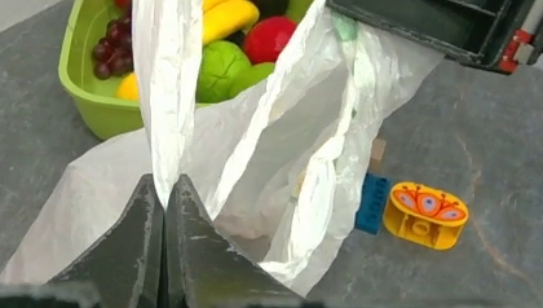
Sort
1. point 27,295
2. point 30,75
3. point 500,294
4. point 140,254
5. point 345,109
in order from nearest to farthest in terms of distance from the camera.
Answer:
point 27,295, point 140,254, point 345,109, point 500,294, point 30,75

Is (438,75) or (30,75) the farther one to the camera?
(438,75)

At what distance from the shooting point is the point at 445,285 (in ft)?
1.604

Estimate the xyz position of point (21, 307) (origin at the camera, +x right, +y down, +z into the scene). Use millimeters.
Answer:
(-15, 9, 32)

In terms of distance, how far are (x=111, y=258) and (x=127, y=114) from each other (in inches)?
16.76

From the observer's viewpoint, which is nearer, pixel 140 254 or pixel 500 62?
pixel 140 254

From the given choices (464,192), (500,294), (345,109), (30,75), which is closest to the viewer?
(345,109)

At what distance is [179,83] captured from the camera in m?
0.128

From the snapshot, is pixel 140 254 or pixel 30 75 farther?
pixel 30 75

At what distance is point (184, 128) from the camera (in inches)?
5.08

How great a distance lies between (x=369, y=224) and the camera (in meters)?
0.518

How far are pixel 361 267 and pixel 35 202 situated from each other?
0.293m

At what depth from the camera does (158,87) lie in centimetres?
12.3

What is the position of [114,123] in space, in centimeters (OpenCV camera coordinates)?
(-14.9, -2.9, 51.4)

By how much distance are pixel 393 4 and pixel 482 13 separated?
0.042m

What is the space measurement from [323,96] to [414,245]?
263 mm

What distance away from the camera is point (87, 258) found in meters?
0.088

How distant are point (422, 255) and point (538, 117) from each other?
0.267 metres

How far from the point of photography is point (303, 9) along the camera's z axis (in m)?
0.703

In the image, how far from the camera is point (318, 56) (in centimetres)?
28.8

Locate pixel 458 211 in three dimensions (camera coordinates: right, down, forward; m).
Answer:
(0.153, 0.047, 0.507)

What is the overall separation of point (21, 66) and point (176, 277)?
644 millimetres

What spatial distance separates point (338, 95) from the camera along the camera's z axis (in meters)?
0.295
